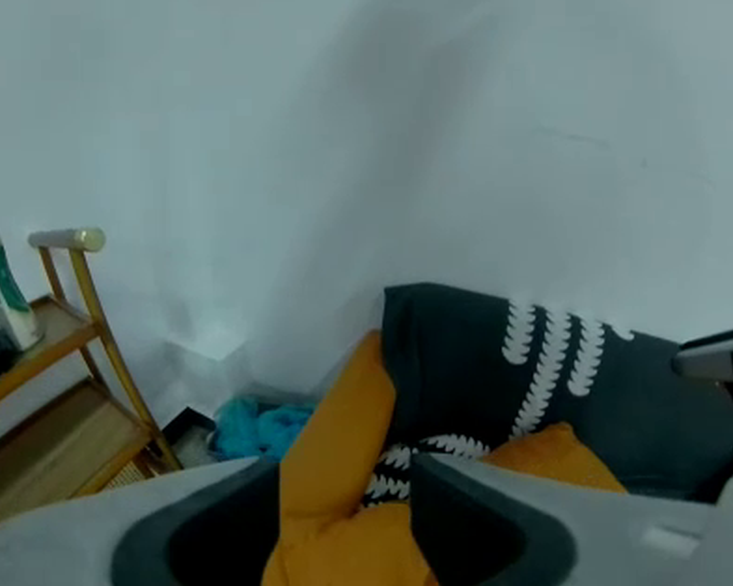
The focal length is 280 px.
Prompt: depth of the point at (580, 256)
Response: Maybe 15.9 in.

Prompt: depth of the point at (500, 306)
Response: Maybe 17.7 in.

Prompt: depth of the point at (461, 219)
Response: Maybe 17.6 in.

Prompt: depth of the point at (112, 204)
Response: Maybe 20.3 in.

Prompt: depth of the point at (569, 215)
Response: Maybe 15.3 in.

Prompt: depth of the point at (381, 370)
Response: Maybe 18.0 in.

Prompt: Depth estimate for the point at (373, 213), please.
Response: About 19.3 in.

